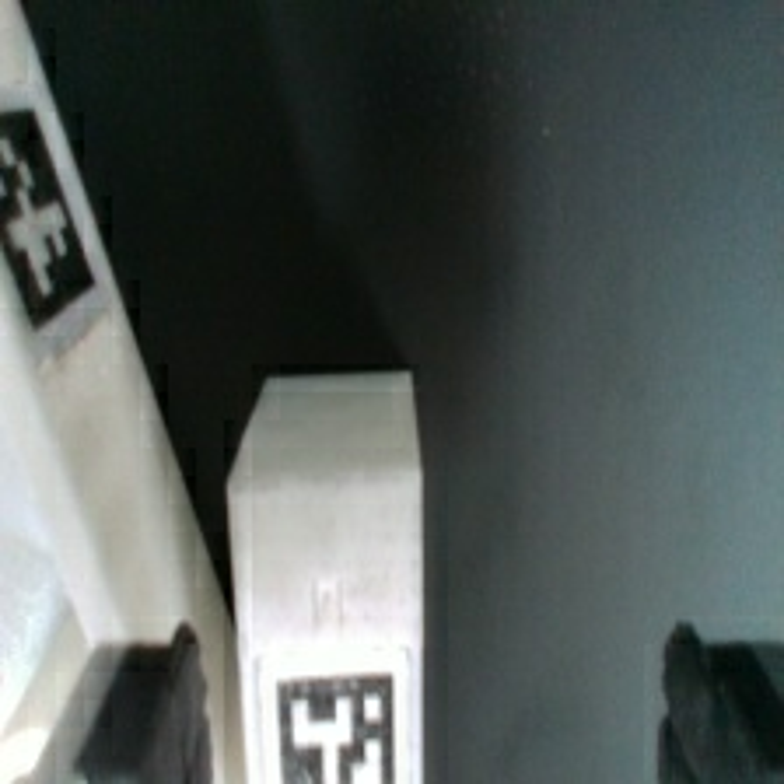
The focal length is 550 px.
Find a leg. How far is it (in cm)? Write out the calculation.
Pixel: (334, 582)
Opposite edges: (232, 577), (421, 577)
Size in the image = 421 - 232 = 189 px
Physical size: about 3.0 cm
Depth = focal length * physical size / size in the image = 550 * 3.0 / 189 = 8.7 cm
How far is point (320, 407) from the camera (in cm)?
10.4
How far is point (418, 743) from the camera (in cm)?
9.6
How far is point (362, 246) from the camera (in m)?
0.110
